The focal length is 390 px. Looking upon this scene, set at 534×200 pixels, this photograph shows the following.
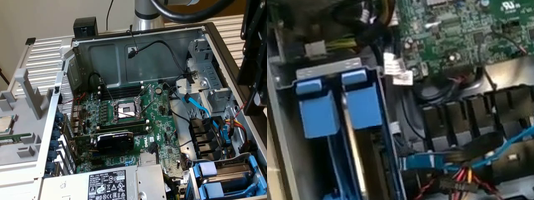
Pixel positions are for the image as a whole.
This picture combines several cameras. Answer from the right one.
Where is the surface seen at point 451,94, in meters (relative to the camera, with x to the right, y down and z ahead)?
(0.051, -0.006, 0.395)

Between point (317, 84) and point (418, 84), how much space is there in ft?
0.556

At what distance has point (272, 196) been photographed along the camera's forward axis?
17.15 inches

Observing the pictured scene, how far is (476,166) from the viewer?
31.8 centimetres

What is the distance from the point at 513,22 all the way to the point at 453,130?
14.1 cm

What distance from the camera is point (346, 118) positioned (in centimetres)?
27.6

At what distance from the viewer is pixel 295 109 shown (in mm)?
282

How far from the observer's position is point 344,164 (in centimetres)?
29.6

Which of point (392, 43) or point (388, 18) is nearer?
point (388, 18)

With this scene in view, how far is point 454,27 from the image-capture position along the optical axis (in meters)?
0.402

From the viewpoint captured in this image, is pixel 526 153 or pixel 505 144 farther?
pixel 526 153

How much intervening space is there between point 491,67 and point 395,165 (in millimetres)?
194

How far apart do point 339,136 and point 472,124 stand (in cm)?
11.8

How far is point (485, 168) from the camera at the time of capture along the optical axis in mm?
323

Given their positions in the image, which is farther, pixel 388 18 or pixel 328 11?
pixel 328 11

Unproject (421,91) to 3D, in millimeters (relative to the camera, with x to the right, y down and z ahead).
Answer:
(22, -9, 414)

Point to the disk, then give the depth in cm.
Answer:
(361, 166), 27.8 cm

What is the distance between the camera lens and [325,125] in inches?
10.53
